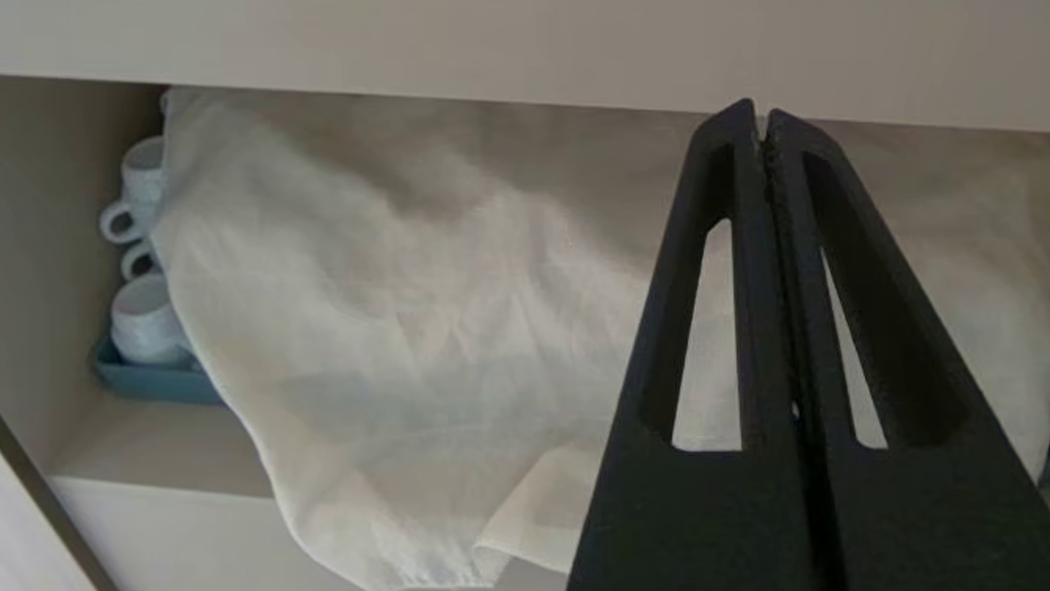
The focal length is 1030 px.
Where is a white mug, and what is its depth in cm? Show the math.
Pixel: (146, 331)
Endpoints: (128, 283), (160, 366)
Size in the image = sqrt((160 - 128)^2 + (366 - 283)^2) = 89 px
Real size: about 7.7 cm
Distance from the camera = focal length * real size / size in the image = 1030 * 7.7 / 89 = 89.1 cm
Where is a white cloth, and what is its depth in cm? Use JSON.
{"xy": [403, 237], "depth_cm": 79.3}
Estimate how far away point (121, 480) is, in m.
0.839
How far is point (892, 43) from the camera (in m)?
0.484
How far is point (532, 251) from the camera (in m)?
0.756
